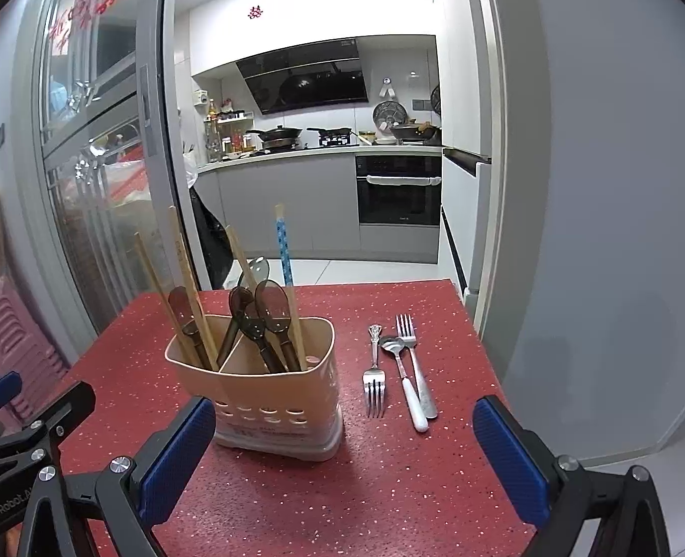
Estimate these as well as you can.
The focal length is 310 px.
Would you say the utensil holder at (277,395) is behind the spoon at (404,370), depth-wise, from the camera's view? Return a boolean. False
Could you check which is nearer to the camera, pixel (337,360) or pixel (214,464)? Pixel (214,464).
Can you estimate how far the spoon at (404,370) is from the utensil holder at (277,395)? 208 mm.
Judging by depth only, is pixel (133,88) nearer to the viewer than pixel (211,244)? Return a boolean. True
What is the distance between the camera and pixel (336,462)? 280 mm.
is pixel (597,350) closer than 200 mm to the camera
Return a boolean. False
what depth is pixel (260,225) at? 2245 mm.
